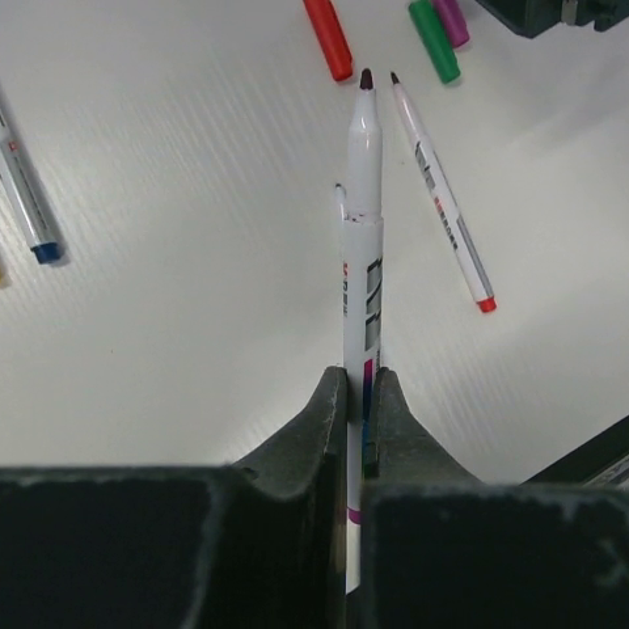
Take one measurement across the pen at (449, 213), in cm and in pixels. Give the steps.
True size: about 13.4 cm
Edges: (392, 75), (490, 311)
Size in the image = sqrt((490 - 392)^2 + (311 - 75)^2) = 256 px
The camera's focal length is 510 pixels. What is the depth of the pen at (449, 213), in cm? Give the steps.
Distance from the camera = focal length * true size / size in the image = 510 * 13.4 / 256 = 26.7 cm
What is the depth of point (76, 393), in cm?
23.6
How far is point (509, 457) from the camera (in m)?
0.297
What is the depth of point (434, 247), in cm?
27.7
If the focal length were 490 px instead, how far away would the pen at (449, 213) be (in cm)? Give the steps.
Distance from the camera = focal length * true size / size in the image = 490 * 13.4 / 256 = 25.6 cm
